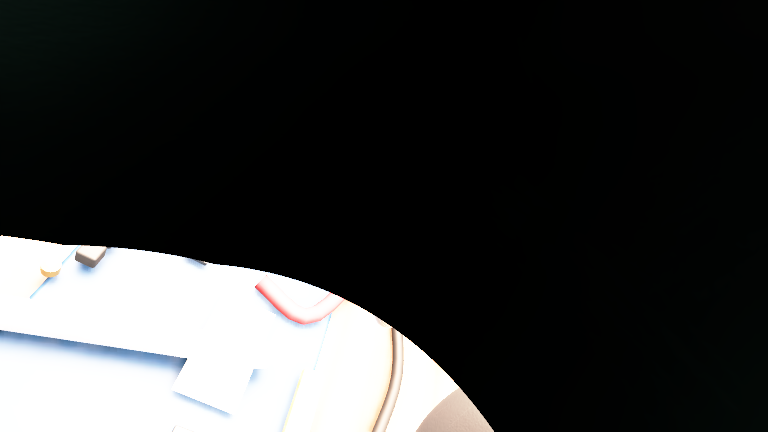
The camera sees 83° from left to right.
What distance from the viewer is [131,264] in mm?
352

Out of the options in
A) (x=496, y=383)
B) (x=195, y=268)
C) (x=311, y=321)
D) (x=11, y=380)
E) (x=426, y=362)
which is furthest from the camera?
(x=426, y=362)

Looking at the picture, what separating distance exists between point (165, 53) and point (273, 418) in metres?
0.371

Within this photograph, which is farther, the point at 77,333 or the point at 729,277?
the point at 77,333

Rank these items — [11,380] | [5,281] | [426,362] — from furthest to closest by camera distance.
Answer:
[426,362]
[5,281]
[11,380]

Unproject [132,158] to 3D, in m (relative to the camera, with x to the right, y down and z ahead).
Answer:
(-0.012, -0.003, 0.021)

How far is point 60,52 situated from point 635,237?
0.034 meters

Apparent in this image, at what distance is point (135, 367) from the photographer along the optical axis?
1.028 feet

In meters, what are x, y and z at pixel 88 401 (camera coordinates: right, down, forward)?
(-0.197, 0.124, 0.288)

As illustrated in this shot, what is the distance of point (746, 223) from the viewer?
0.076 feet

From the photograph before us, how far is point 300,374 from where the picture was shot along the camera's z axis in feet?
1.247

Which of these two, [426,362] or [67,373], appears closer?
[67,373]

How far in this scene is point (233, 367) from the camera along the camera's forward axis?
344 mm

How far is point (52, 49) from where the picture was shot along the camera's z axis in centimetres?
2.5

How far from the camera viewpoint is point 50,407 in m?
0.275

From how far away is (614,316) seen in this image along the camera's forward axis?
0.86 inches

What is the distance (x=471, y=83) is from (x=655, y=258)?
0.015 meters

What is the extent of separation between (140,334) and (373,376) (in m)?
0.219

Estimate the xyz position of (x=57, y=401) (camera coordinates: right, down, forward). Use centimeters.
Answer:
(-21.1, 12.0, 27.9)

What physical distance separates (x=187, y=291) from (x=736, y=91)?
0.395m

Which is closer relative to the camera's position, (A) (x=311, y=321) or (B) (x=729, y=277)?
(B) (x=729, y=277)

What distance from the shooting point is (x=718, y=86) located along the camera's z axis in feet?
0.079
